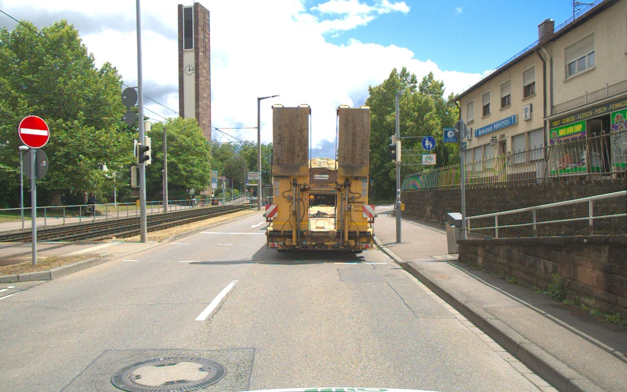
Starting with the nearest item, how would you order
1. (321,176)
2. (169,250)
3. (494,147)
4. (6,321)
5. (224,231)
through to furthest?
1. (6,321)
2. (169,250)
3. (224,231)
4. (321,176)
5. (494,147)

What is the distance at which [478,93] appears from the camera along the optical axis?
34.1 metres

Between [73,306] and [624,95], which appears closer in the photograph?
[73,306]

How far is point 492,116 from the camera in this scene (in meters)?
31.6

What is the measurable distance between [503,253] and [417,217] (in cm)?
1886

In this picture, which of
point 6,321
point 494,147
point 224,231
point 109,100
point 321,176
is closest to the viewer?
point 6,321

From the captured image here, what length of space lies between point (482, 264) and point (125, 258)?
8010 millimetres

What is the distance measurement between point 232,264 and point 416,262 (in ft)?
13.1

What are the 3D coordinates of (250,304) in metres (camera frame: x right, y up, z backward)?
(-0.95, -1.50, -7.39)

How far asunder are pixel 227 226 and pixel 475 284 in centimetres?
1794

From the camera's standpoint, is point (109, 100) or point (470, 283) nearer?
point (470, 283)

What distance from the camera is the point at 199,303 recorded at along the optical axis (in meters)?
7.49

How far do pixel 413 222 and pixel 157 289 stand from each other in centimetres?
1724

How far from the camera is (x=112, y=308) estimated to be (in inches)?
281

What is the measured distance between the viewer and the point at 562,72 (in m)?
23.1

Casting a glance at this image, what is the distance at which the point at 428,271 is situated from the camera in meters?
9.78

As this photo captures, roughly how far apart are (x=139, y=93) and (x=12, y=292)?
9027 mm

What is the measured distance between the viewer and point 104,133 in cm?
3652

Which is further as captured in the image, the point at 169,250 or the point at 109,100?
the point at 109,100

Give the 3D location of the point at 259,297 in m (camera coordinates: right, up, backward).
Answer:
(-0.88, -1.48, -7.87)

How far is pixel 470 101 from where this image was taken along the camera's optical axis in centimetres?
3574

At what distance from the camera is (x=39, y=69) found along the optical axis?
112ft

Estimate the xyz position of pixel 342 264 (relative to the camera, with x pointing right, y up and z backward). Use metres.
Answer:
(0.52, -1.52, -11.71)
